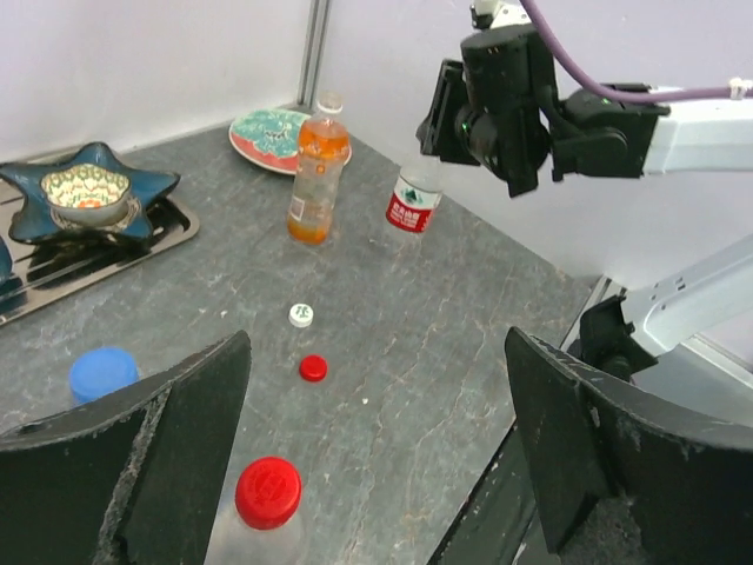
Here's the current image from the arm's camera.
Question: To approach the blue cap at pixel (x=102, y=371) from its side facing away from the gripper, should you come in from the right or left, in the camera's view?
Answer: left

Question: Facing the camera, which way do I nudge the red cap at pixel (x=267, y=491) so it gets nearer the blue cap at pixel (x=102, y=371), my left or right?
Answer: right

Question: Which fits the blank to make this true, farther from or closer to: 'the white cap at pixel (x=301, y=312) is ___ the camera than the blue cap at pixel (x=102, y=371)'?
Answer: farther from

Question: If you rotated this photo by 180 degrees, would the red cap at pixel (x=267, y=491) be the higher of the two, compared with the white cap at pixel (x=301, y=312)?
Answer: yes

Question: If the gripper and the white cap at pixel (x=301, y=312) were listed in the camera's left-to-right order, would the white cap at pixel (x=301, y=312) come first?
Answer: yes

